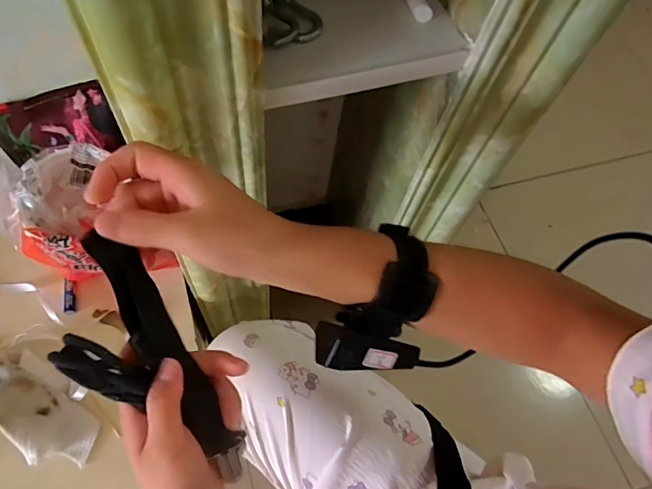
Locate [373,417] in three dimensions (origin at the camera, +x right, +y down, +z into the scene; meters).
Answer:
(0.050, 0.185, 0.501)

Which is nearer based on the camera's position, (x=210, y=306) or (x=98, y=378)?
(x=98, y=378)

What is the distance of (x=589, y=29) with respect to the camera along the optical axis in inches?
13.83

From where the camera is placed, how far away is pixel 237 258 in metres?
0.260

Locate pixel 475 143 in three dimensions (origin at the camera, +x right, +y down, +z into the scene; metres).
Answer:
(0.145, -0.099, 0.474)

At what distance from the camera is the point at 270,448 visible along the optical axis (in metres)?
0.492

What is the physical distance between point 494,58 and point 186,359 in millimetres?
309

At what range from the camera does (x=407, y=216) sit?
1.854 feet

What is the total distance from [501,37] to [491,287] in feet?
0.582

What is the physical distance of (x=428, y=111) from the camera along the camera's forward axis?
448 mm

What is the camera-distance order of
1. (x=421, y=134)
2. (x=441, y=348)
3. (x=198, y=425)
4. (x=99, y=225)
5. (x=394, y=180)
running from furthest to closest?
(x=394, y=180) → (x=421, y=134) → (x=441, y=348) → (x=198, y=425) → (x=99, y=225)

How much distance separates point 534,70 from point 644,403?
0.256 m

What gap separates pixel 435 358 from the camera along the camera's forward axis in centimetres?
36.4

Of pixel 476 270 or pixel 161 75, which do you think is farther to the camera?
pixel 476 270

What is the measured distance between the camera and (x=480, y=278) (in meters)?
0.312

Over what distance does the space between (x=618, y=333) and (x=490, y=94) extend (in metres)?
0.215

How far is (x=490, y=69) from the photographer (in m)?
0.372

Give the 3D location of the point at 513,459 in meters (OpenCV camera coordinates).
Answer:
(0.187, 0.217, 0.487)

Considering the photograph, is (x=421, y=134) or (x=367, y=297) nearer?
(x=367, y=297)

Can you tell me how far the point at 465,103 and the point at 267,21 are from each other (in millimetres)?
175

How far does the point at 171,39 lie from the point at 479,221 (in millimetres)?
909

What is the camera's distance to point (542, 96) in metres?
0.412

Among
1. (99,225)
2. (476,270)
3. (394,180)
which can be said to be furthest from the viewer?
(394,180)
